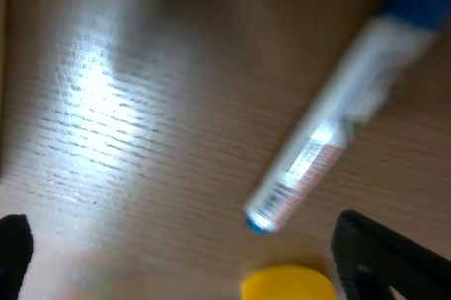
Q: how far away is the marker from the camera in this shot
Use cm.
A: 9.3 cm
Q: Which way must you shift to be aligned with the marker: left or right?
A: right
